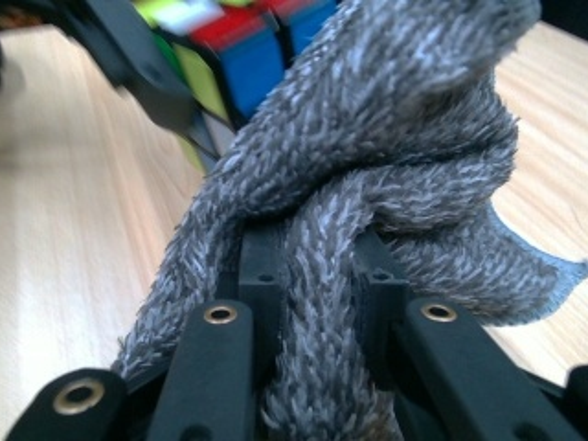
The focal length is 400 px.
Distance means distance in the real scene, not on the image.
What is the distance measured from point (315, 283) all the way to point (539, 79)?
1.382ft

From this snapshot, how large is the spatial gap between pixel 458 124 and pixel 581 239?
225mm

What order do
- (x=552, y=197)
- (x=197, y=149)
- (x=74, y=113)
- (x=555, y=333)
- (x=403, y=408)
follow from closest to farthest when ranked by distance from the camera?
(x=403, y=408), (x=197, y=149), (x=555, y=333), (x=552, y=197), (x=74, y=113)

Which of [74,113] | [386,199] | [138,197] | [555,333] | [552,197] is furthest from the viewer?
[74,113]

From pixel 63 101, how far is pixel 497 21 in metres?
0.351

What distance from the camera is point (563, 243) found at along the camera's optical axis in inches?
10.00

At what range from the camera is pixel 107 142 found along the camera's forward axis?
0.963 feet

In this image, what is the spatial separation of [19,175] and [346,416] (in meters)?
0.285

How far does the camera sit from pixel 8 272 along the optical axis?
0.212 m

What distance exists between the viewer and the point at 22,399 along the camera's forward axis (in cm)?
16.8

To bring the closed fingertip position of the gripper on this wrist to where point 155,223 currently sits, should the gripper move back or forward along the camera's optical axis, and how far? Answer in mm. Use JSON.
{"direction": "forward", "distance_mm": 130}

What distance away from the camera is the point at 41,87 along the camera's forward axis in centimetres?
34.2

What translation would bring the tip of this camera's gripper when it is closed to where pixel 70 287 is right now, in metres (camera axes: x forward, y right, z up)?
(0.095, -0.123, -0.030)

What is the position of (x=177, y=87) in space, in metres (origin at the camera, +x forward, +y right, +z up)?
(0.104, -0.031, 0.035)

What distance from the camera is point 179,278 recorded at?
0.278 ft

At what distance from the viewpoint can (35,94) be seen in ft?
1.096

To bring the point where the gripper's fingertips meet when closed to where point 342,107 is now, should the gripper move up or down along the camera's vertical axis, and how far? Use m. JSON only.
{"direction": "up", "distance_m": 0.029}

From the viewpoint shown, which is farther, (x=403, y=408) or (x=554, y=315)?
(x=554, y=315)

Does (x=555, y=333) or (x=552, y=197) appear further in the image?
(x=552, y=197)

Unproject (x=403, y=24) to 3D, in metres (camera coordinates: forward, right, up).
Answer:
(0.077, 0.021, 0.037)

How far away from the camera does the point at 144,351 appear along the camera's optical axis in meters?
0.081

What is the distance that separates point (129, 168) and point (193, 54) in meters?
0.205

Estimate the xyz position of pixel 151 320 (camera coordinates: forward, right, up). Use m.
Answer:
(0.084, -0.031, -0.021)

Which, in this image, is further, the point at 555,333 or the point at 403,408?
the point at 555,333

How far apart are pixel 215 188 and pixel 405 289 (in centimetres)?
4.2

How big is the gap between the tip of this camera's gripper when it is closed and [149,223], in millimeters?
158

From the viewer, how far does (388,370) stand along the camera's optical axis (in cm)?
7.4
